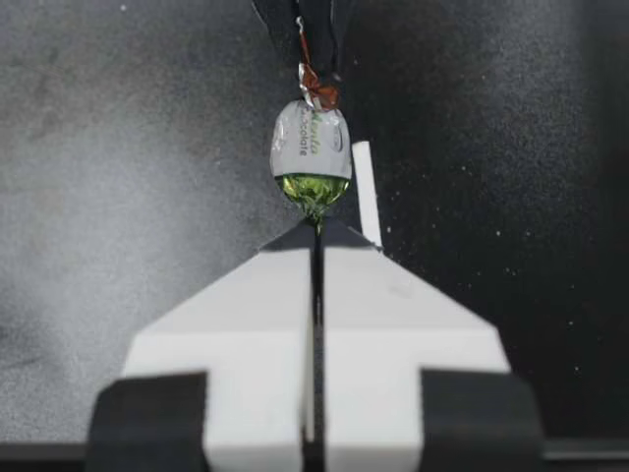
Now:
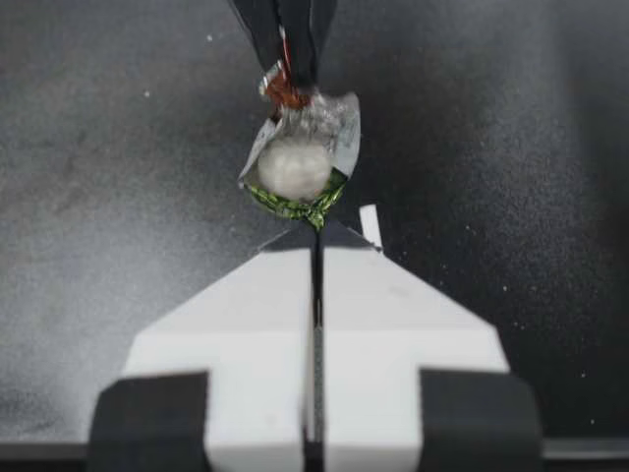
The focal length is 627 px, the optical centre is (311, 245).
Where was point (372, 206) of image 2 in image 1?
[366, 144]
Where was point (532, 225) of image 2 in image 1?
[530, 167]
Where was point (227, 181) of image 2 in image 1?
[211, 109]
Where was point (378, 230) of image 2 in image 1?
[371, 168]
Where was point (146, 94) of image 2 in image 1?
[123, 8]
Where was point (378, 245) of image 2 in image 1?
[371, 184]
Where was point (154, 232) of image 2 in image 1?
[136, 164]
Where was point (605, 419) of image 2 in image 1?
[589, 365]
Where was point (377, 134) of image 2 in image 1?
[373, 62]
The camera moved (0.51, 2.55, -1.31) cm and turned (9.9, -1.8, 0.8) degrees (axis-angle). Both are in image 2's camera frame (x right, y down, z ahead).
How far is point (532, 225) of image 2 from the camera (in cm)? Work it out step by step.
Same point in image 1: (530, 167)
Lens distortion: small
Without the rotation = (530, 167) rotated by (-9.9, 1.8, -0.8) degrees = (550, 272)
Disparity in y = 272 - 225 = 47 px
Pixels from centre = 272 - 245 = 27 px
Depth = (focal length × move down - pixels from centre × move ahead) / disparity = (627 × 2.55 - 27 × (-1.31)) / 47 = (1598.85 - (-35.37)) / 47 = 1634.22 / 47 = 34.8 cm
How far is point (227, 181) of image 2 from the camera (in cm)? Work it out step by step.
Same point in image 1: (211, 109)
Lens distortion: small
Without the rotation = (211, 109) rotated by (-9.9, 1.8, -0.8) degrees = (232, 221)
Disparity in y = 221 - 181 = 40 px
Pixels from centre = 221 - 245 = -24 px
Depth = (focal length × move down - pixels from centre × move ahead) / disparity = (627 × 2.55 - (-24) × (-1.31)) / 40 = (1598.85 - 31.44) / 40 = 1567.41 / 40 = 39.2 cm
